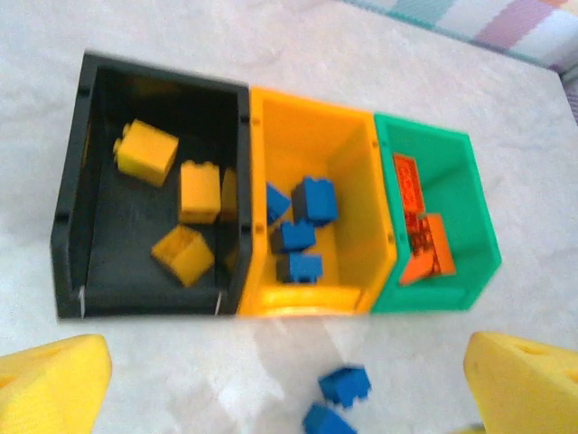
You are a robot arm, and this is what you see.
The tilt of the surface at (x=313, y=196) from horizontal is 2 degrees.
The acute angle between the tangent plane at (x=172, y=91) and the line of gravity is 5 degrees.
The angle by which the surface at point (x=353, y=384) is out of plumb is 86 degrees.
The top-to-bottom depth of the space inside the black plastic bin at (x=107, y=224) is 8 cm.
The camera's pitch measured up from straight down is 30 degrees.
